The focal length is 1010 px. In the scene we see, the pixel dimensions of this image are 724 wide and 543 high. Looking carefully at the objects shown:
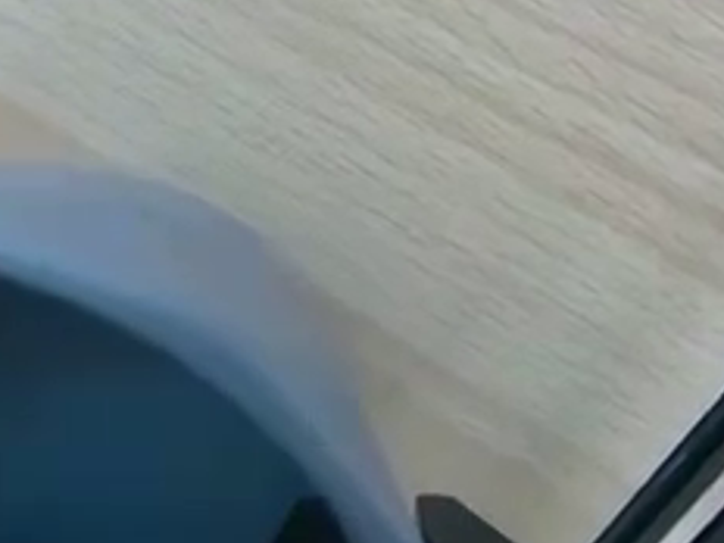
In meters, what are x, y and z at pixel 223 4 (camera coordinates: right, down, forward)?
(-0.021, -0.039, 0.150)

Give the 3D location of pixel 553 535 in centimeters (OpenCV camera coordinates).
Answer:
(3.3, 4.5, 17.5)

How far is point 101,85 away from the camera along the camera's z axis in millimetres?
154

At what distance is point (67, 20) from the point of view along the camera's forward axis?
0.495 feet

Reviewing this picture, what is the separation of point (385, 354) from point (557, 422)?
31mm

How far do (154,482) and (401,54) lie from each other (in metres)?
0.072

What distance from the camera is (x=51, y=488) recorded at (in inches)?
5.48

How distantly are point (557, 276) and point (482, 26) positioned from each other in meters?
0.040

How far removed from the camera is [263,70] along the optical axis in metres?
0.153

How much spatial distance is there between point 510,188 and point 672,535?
0.073 meters

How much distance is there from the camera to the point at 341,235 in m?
0.160

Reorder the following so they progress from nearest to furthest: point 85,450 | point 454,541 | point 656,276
point 454,541, point 85,450, point 656,276

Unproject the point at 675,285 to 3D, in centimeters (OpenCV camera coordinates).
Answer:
(4.8, 0.3, 16.2)

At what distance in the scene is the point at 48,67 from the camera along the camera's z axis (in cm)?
15.3

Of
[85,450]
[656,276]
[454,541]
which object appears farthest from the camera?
[656,276]

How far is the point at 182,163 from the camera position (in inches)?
6.19

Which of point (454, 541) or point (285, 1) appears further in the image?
point (285, 1)

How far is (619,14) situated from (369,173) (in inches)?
1.63

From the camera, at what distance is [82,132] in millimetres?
156

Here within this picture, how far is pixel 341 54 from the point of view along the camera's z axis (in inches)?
5.99

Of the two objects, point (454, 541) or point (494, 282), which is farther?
point (494, 282)

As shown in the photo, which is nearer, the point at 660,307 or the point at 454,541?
the point at 454,541

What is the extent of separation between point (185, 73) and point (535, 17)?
51 mm
